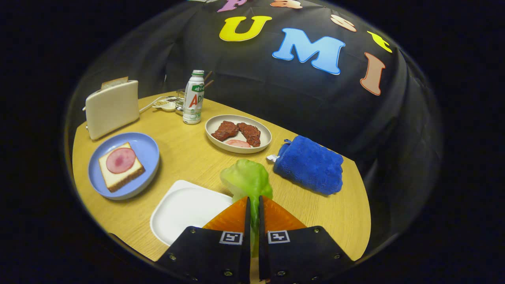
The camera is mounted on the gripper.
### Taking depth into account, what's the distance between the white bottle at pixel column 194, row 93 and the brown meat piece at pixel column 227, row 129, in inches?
6.6 inches

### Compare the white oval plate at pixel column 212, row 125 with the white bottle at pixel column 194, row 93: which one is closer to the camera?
Looks like the white bottle.

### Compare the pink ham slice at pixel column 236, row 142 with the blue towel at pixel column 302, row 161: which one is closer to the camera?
I'd say the blue towel.

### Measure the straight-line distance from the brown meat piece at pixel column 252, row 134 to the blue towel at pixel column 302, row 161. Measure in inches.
That's roughly 7.4 inches.

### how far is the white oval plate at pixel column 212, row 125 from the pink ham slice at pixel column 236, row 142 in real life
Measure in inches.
Approximately 4.7 inches.

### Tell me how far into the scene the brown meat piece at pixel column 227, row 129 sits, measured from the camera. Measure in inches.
Looks like 15.0 inches.

